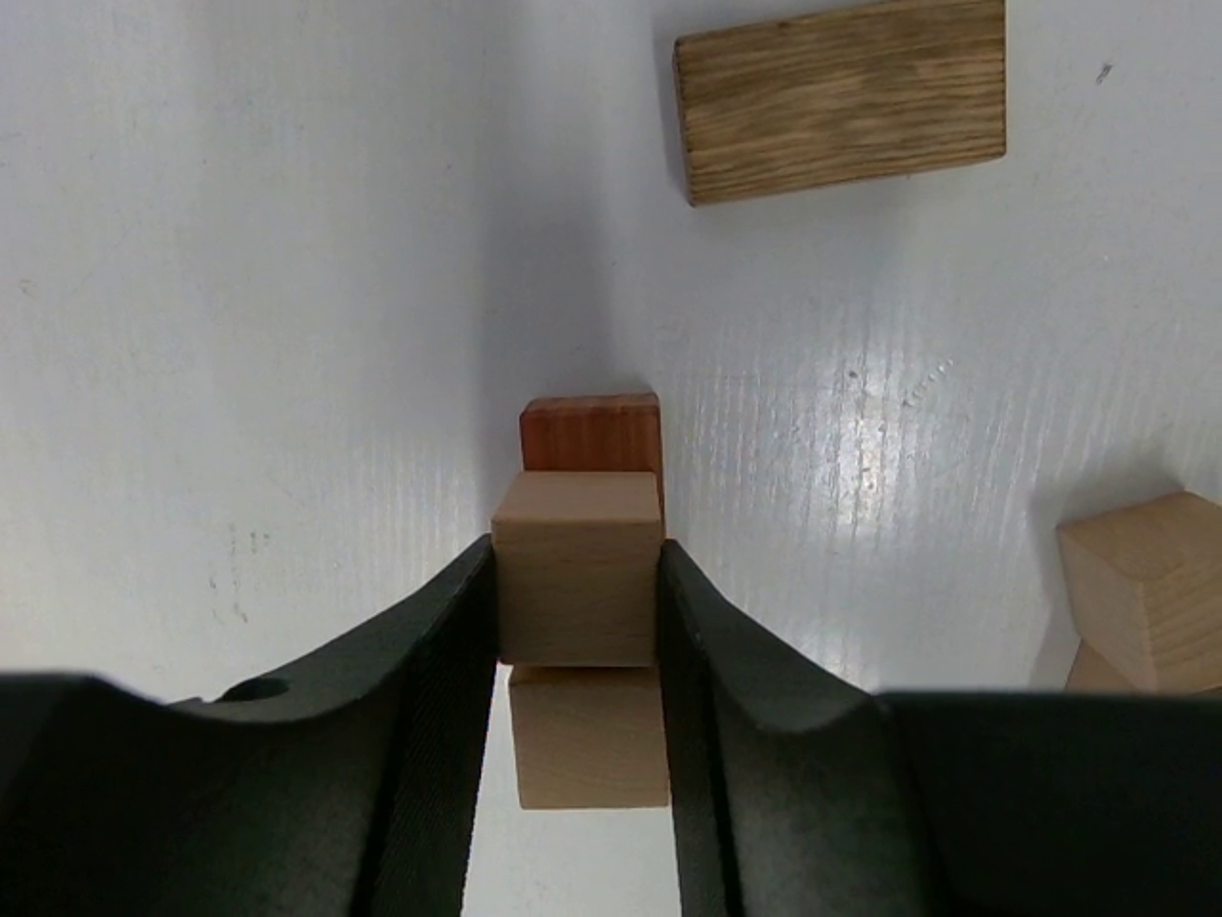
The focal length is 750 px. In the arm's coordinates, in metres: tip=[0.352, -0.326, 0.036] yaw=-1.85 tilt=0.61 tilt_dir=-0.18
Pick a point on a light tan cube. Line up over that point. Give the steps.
Light tan cube: at (577, 554)
Going straight down, the gripper lands at: (578, 552)
Error right in the image ~ 0.001 m
Error up in the image ~ 0.008 m
Image right, in the arm's axes = (cos(yaw), sin(yaw)) = (cos(-1.85), sin(-1.85)) = (-0.276, -0.961)
Image up, in the arm's axes = (-sin(yaw), cos(yaw)) = (0.961, -0.276)
Move = error right * image right + error up * image up = 0.001 * (-0.276, -0.961) + 0.008 * (0.961, -0.276) = (0.007, -0.003) m
New position = tip + move = (0.352, -0.326) + (0.007, -0.003) = (0.359, -0.329) m
Distance to move = sqrt(0.007**2 + (-0.003)**2) = 0.008 m
Already lined up (within 0.02 m)? 0.008 < 0.02, so yes
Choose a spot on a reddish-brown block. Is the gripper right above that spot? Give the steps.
Reddish-brown block: at (594, 430)
Going straight down, the gripper lands at: (578, 552)
Error right in the image ~ 0.001 m
Error up in the image ~ 0.022 m
Image right, in the arm's axes = (cos(yaw), sin(yaw)) = (cos(-1.85), sin(-1.85)) = (-0.276, -0.961)
Image up, in the arm's axes = (-sin(yaw), cos(yaw)) = (0.961, -0.276)
Move = error right * image right + error up * image up = 0.001 * (-0.276, -0.961) + 0.022 * (0.961, -0.276) = (0.021, -0.007) m
New position = tip + move = (0.352, -0.326) + (0.021, -0.007) = (0.373, -0.333) m
Distance to move = sqrt(0.021**2 + (-0.007)**2) = 0.022 m
Lined up (within 0.02 m)? 0.022 >= 0.02, so no
